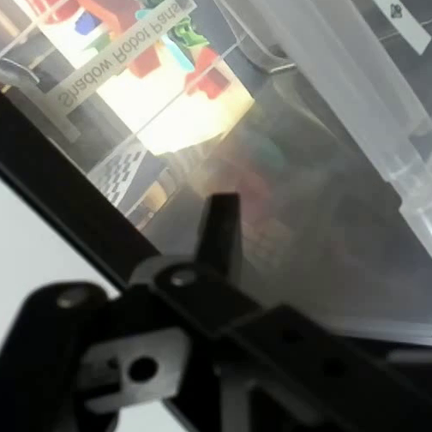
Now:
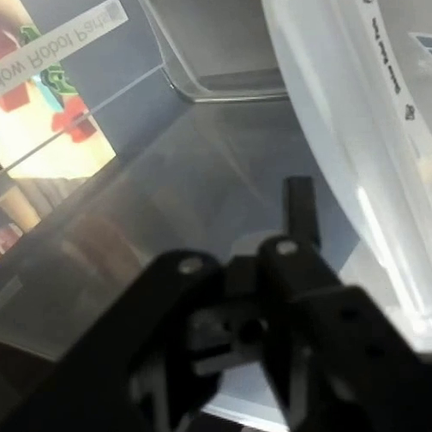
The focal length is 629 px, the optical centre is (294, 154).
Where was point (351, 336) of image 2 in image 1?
on the gripper
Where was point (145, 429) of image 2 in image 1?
on the gripper
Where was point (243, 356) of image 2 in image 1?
on the gripper
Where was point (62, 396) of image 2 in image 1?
on the gripper
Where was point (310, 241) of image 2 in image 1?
on the gripper
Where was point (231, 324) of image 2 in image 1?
on the gripper
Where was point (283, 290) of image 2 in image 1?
on the gripper
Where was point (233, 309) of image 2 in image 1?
on the gripper
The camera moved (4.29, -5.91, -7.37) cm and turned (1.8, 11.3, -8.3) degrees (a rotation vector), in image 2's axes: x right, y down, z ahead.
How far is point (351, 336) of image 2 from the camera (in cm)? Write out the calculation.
In image 1: it moves with the camera, so can't triangulate
Depth ≈ 9.2 cm
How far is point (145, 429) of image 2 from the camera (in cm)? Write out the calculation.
In image 1: it moves with the camera, so can't triangulate
Depth ≈ 8.1 cm
